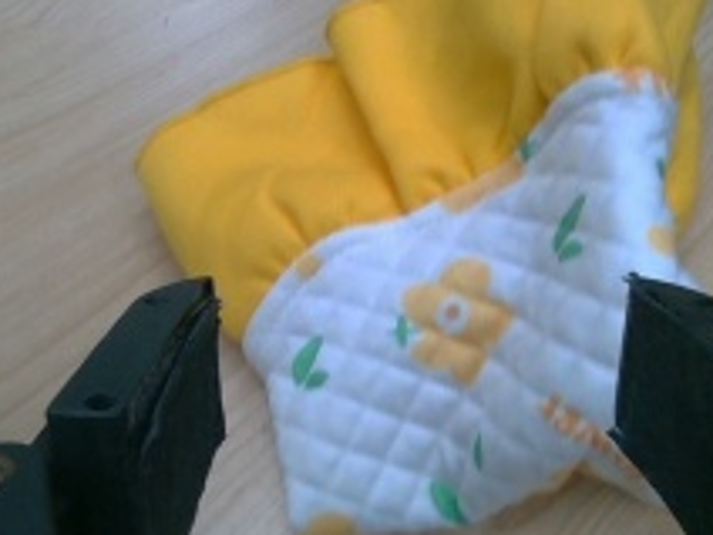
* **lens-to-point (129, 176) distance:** 0.25 m
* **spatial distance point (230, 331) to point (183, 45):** 0.14 m
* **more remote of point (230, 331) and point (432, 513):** point (230, 331)
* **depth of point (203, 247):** 0.21 m
